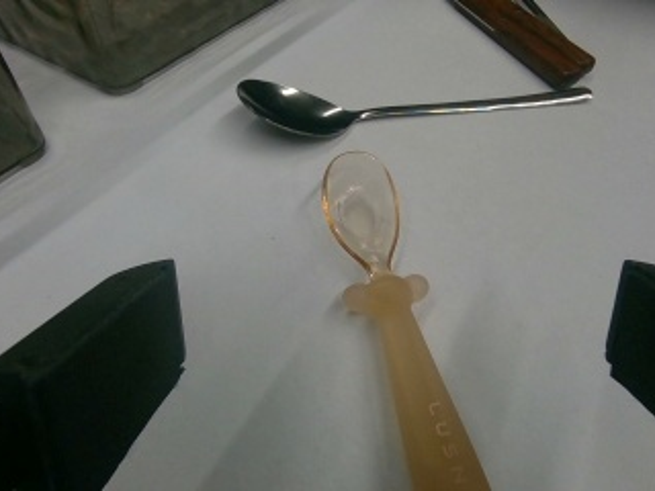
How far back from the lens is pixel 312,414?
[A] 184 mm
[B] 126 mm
[B]
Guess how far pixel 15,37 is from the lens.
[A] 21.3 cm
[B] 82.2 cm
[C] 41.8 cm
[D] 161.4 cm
[A]
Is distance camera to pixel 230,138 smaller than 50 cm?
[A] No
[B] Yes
[B]
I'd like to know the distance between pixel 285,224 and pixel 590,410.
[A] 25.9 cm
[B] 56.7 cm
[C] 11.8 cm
[C]
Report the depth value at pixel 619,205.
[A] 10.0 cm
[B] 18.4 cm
[B]
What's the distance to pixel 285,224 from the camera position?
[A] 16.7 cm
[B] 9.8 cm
[A]
